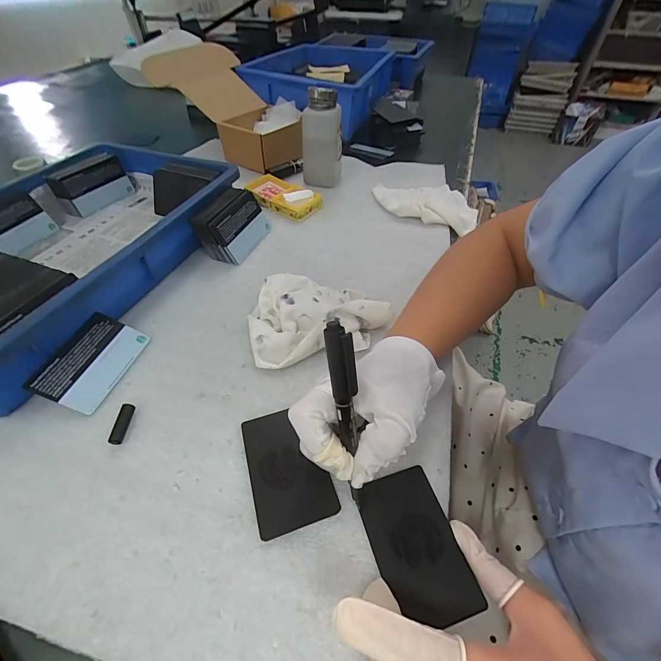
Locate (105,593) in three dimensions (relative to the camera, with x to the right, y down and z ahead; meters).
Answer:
(-0.134, 0.157, 0.198)

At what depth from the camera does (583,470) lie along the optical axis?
0.720ft

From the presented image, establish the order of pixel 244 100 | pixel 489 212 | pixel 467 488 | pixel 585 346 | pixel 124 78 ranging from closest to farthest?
pixel 585 346 → pixel 467 488 → pixel 244 100 → pixel 124 78 → pixel 489 212

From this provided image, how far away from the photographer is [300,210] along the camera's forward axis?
459 mm

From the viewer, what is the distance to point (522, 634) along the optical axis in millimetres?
167

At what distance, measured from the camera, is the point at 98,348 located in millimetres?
300

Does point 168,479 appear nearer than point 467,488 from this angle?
Yes

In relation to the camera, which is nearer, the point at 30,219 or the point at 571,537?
the point at 571,537

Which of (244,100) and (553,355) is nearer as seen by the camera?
(244,100)

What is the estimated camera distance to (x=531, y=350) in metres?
1.296

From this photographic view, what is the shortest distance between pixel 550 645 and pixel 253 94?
73.9cm

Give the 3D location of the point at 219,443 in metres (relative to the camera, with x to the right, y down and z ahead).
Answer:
(-0.086, 0.088, 0.259)

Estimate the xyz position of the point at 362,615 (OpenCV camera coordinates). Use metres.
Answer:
(0.015, 0.136, 0.159)

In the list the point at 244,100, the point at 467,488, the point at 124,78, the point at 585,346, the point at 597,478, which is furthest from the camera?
the point at 124,78

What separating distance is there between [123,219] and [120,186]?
0.069 m

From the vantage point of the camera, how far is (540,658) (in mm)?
156

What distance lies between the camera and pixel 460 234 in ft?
1.515

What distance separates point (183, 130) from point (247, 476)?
0.772 meters

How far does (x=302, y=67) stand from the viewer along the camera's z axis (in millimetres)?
844

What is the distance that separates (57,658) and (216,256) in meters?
0.345

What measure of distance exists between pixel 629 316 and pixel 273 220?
0.393m

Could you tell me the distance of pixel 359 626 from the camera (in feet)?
0.514

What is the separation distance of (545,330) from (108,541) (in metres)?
1.509
